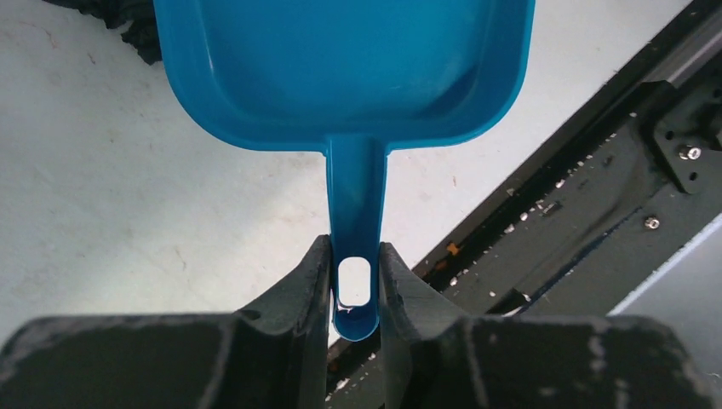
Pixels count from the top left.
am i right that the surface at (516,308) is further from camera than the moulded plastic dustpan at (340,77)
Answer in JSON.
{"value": true}

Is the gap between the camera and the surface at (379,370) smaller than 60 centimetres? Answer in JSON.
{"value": true}

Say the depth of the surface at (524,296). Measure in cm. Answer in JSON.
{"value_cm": 27.2}

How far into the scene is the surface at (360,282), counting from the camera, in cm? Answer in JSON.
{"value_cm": 13.5}

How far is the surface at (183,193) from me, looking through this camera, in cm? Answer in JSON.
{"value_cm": 21.5}

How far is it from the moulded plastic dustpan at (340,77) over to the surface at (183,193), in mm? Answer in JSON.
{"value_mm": 133}

